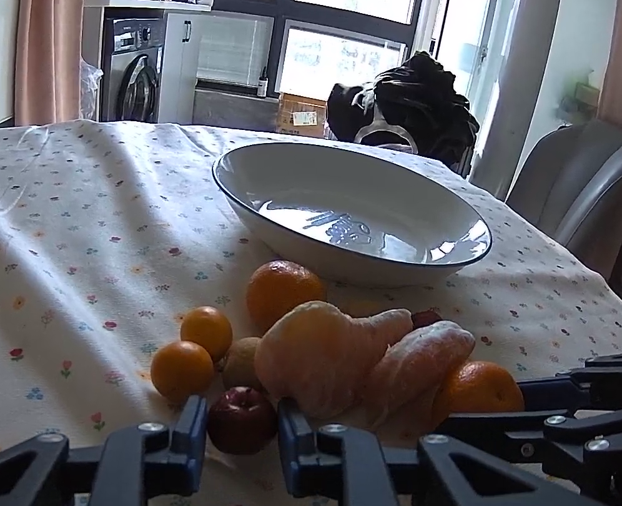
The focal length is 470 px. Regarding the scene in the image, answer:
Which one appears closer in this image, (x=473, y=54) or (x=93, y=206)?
(x=93, y=206)

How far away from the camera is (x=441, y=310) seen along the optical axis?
0.957ft

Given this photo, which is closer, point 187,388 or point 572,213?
point 187,388

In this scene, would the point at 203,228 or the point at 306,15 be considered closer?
the point at 203,228

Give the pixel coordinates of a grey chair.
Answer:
[581, 181]

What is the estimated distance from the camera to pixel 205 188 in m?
0.374

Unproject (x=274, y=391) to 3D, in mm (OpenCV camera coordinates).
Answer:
(-12, 47, 153)

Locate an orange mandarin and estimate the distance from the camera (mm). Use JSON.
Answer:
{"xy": [478, 390], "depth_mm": 171}

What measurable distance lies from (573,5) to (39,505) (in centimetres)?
154.1

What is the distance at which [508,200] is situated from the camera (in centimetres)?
132.8

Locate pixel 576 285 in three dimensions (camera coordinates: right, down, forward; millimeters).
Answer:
(247, 24, 378)

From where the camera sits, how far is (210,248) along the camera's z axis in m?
0.291

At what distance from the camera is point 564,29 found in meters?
1.122

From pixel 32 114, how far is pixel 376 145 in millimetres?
956

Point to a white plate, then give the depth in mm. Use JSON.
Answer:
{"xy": [344, 187], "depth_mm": 403}

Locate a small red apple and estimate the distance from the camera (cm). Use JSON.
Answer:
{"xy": [242, 420], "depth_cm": 13.3}

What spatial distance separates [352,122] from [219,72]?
1.786 metres

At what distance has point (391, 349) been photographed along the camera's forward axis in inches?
7.45

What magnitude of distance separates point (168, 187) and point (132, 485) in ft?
1.045

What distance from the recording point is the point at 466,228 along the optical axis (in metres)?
0.347

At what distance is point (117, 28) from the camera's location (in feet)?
4.826
